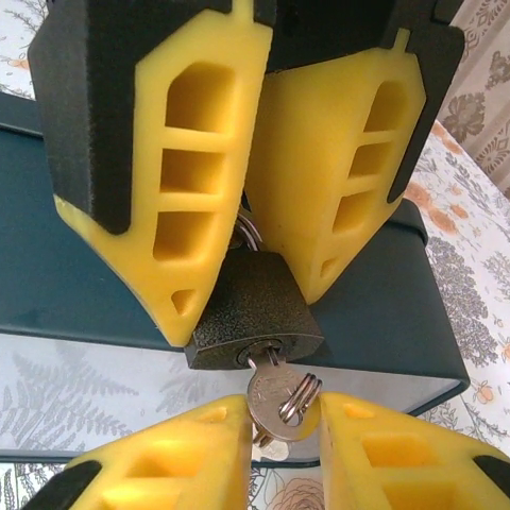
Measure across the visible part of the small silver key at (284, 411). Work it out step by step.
Real size ≈ 1.6 cm
Opposite edges: (284, 360), (284, 441)
Apparent size = 441 - 360 = 81 px
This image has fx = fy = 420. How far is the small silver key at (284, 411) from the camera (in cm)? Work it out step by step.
Distance = focal length × real size / apparent size = 420 × 1.6 / 81 = 8.3 cm
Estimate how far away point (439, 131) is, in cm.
56.2
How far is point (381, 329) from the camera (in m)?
0.123
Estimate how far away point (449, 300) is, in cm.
34.3
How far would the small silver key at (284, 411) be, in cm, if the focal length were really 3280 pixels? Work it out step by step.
Distance = focal length × real size / apparent size = 3280 × 1.6 / 81 = 64.8 cm
